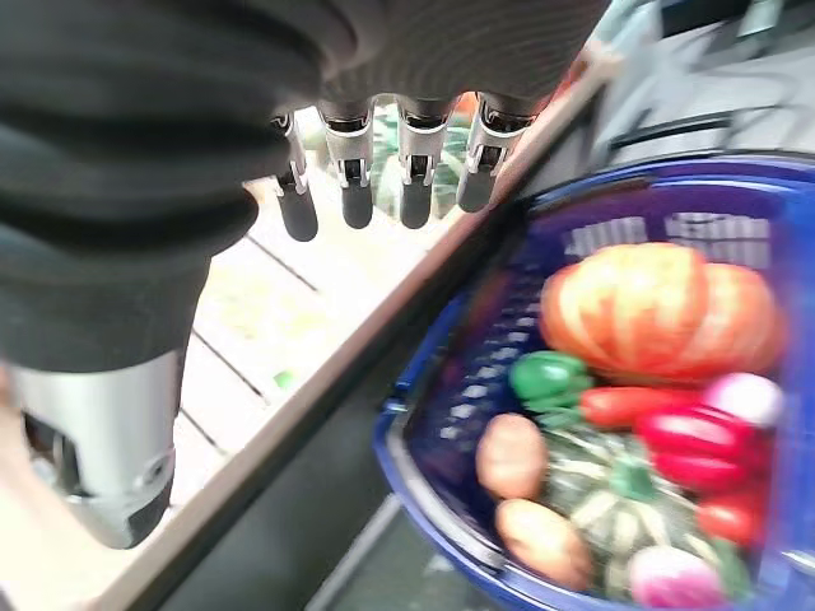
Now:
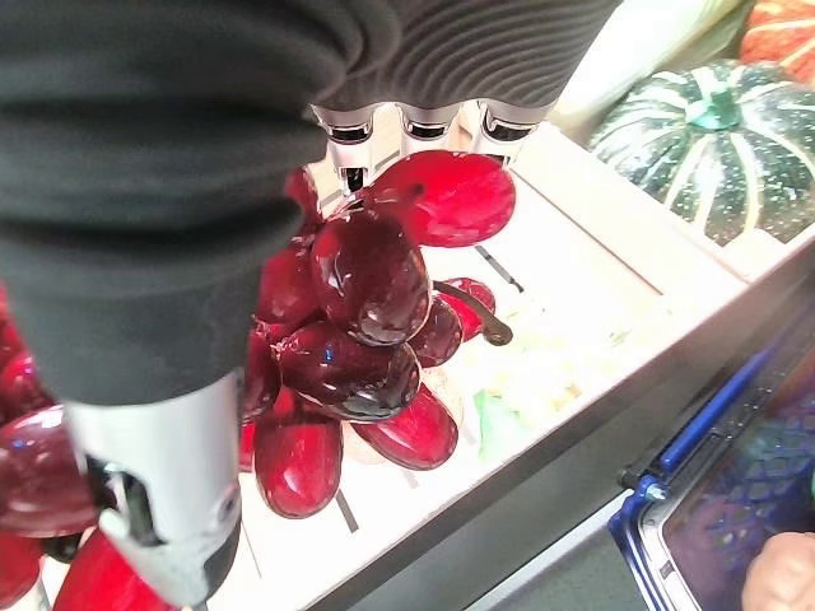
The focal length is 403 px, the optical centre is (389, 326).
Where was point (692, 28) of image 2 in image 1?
hidden
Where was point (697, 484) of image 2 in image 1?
[421, 398]
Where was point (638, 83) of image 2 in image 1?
hidden
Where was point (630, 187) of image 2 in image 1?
hidden
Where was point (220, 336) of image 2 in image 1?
on the gripper
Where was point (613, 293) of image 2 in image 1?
[360, 272]
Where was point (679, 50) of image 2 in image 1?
hidden
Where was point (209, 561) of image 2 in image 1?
on the gripper
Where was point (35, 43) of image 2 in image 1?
on the gripper
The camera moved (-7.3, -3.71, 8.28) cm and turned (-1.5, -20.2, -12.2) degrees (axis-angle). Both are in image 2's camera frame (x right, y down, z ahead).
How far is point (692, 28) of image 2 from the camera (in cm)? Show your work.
Match in image 1: hidden, so can't triangulate
Depth ≈ 41.1 cm
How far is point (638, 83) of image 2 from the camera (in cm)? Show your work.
Match in image 1: hidden, so can't triangulate
Depth ≈ 40.5 cm
